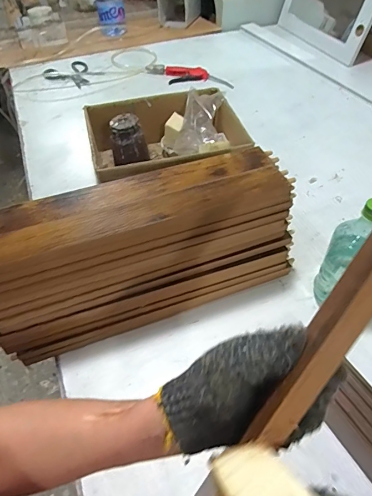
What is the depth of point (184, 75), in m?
1.190
